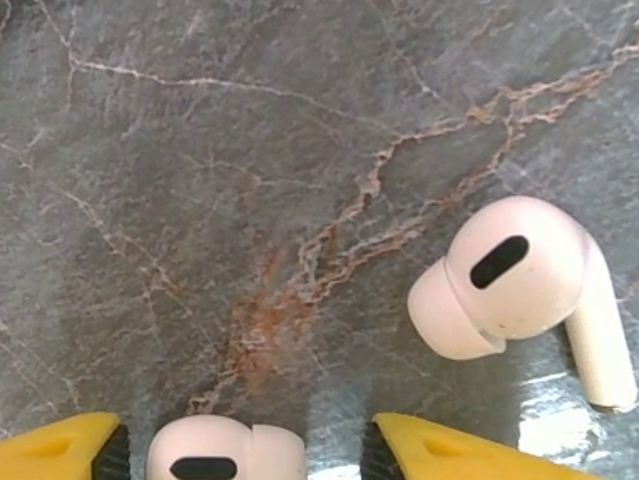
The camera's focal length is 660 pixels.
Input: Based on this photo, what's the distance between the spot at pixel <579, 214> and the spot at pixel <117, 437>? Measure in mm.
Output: approx. 66 mm
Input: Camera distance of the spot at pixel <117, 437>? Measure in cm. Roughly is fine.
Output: approx. 9 cm
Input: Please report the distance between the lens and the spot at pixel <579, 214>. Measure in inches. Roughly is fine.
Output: approx. 3 in
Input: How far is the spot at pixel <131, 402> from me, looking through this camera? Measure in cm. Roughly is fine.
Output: approx. 9 cm
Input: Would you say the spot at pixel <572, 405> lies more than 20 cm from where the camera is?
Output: no
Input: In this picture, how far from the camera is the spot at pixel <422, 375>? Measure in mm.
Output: approx. 93 mm
